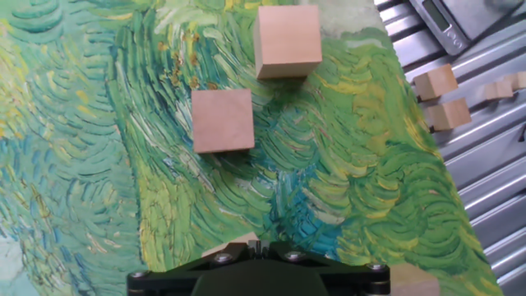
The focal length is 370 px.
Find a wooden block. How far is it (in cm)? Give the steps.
Pixel: (436, 82)
Edge pixels: (431, 71), (440, 95)
Size in pixels = √((440 − 431)² + (95 − 71)²) = 26 px
True size ≈ 2.9 cm
Distance = focal length × true size / size in pixels = 370 × 2.9 / 26 = 41.3 cm
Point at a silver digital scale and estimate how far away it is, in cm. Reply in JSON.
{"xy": [457, 19], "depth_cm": 43.8}
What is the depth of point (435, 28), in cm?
44.0
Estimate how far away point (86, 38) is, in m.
0.40
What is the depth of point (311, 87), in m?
0.43
